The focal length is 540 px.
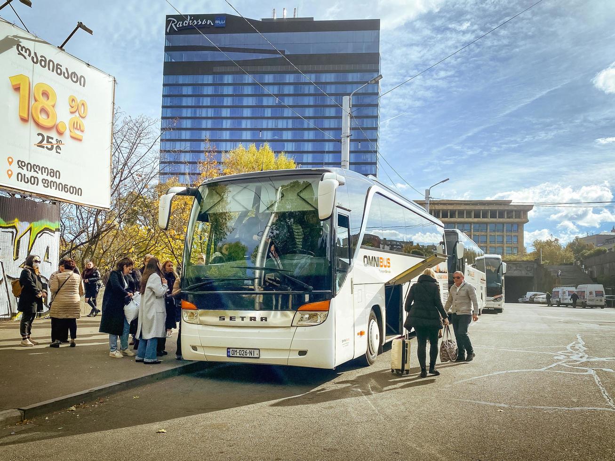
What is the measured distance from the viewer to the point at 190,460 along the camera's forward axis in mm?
4602

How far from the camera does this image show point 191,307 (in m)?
8.44

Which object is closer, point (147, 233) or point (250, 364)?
point (250, 364)

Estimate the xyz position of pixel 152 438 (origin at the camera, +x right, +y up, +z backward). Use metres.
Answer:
(-1.50, -2.01, -5.27)

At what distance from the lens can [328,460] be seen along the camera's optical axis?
458cm

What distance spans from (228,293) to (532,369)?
553cm

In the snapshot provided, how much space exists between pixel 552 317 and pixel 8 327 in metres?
24.8

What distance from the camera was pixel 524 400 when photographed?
23.0ft

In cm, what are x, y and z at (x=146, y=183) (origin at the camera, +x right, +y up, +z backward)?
(-539, 157, -1825)

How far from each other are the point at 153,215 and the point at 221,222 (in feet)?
36.6

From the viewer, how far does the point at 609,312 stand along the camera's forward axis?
3844cm

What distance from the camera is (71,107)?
15.3 meters

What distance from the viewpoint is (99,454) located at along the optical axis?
4.75 m

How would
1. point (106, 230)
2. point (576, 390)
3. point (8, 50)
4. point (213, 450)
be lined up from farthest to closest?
point (106, 230)
point (8, 50)
point (576, 390)
point (213, 450)

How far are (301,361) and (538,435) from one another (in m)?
3.41

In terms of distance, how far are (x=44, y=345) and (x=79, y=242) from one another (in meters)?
8.07

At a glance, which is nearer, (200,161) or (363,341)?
(363,341)

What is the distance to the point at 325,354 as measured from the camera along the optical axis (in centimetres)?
774

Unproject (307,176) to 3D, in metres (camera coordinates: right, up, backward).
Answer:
(-0.01, 0.84, -8.44)

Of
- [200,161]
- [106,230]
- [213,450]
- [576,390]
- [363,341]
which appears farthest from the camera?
[200,161]

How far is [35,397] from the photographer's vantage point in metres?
6.62

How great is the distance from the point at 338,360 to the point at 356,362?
7.81ft
